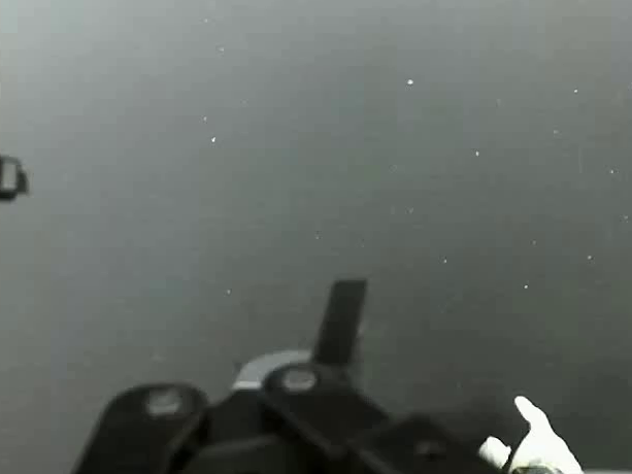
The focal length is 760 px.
distance between point <131, 204> and point <22, 43> (cm): 10.7
point <131, 204> range from camera (cm): 47.9
depth to point <105, 101> (cm): 46.2
point <399, 211> camera depth (cm): 47.0
depth of point <592, 256> (cm): 47.3
